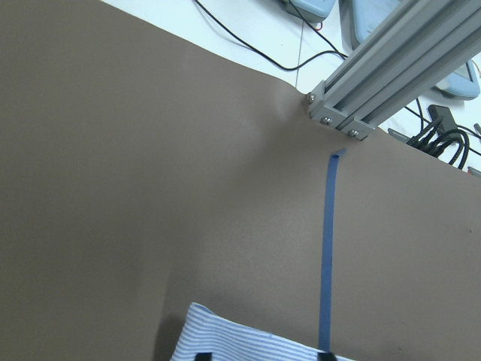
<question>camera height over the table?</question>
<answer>Roughly 230 mm</answer>
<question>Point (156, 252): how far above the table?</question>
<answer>Roughly 0 mm</answer>
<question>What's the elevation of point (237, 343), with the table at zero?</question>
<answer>Roughly 21 mm</answer>
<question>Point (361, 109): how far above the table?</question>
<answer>Roughly 36 mm</answer>
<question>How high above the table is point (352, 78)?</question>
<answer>Roughly 60 mm</answer>
